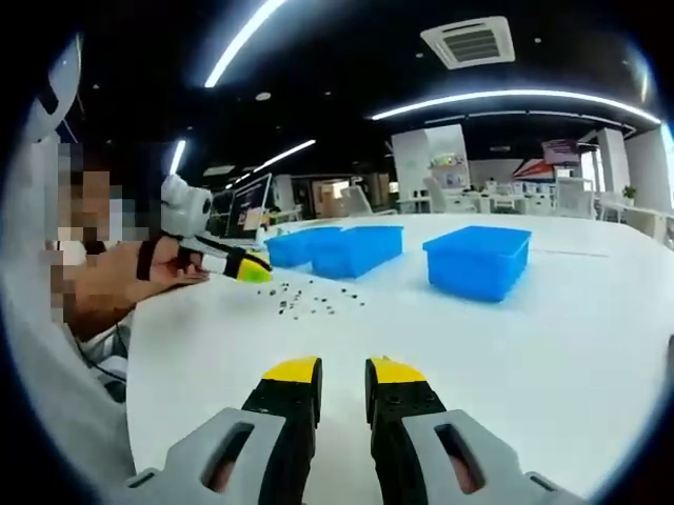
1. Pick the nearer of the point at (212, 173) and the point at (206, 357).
The point at (206, 357), it seems.
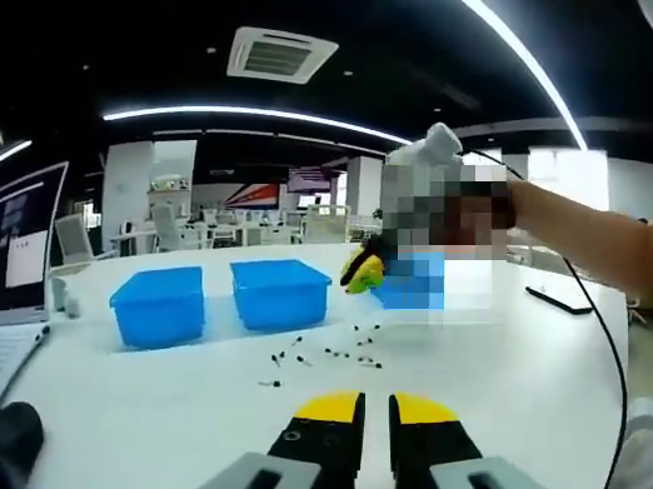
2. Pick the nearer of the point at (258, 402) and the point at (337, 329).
The point at (258, 402), it seems.
